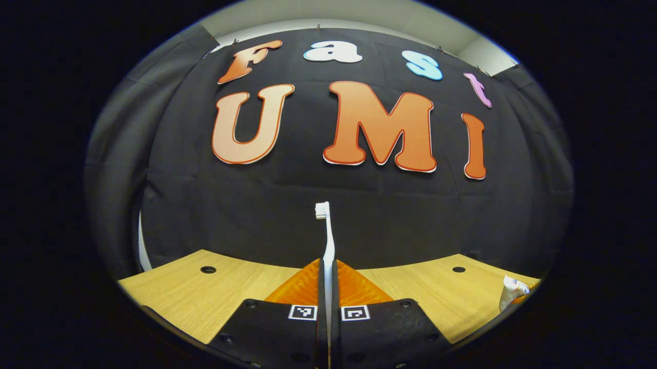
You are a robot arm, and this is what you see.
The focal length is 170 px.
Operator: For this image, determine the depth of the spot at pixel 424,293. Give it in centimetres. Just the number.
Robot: 30.6
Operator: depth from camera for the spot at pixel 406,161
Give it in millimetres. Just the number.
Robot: 480
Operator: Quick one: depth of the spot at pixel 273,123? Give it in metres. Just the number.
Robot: 0.477
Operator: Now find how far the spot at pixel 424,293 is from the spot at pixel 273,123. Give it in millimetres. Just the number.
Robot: 751
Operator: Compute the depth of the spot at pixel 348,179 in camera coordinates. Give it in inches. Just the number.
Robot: 19.5
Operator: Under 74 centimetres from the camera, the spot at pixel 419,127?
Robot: yes
